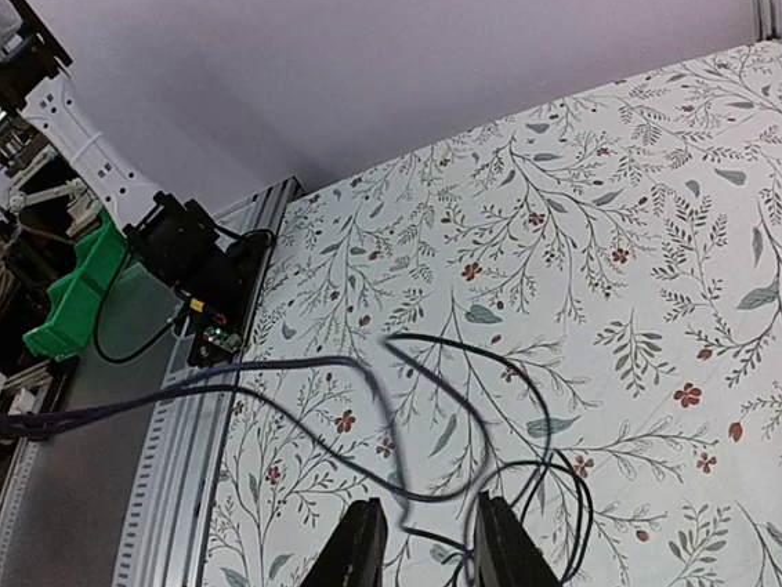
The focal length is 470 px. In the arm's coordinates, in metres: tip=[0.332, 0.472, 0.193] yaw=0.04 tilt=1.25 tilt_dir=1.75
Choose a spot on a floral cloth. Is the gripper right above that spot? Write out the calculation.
Floral cloth: at (644, 236)
Where the gripper would land: (560, 585)
Offset right in the picture ~ 0.115 m
Offset up in the picture ~ 0.235 m
Picture right, in the arm's axes = (cos(yaw), sin(yaw)) = (cos(0.04), sin(0.04)) = (0.999, 0.040)
Picture up, in the arm's axes = (-sin(yaw), cos(yaw)) = (-0.040, 0.999)
Move = offset right * picture right + offset up * picture up = 0.115 * (0.999, 0.040) + 0.235 * (-0.040, 0.999) = (0.105, 0.239) m
New position = tip + move = (0.332, 0.472) + (0.105, 0.239) = (0.437, 0.711) m
Length of the move = sqrt(0.105**2 + 0.239**2) = 0.261 m
Lined up (within 0.02 m)? 0.261 >= 0.02, so no
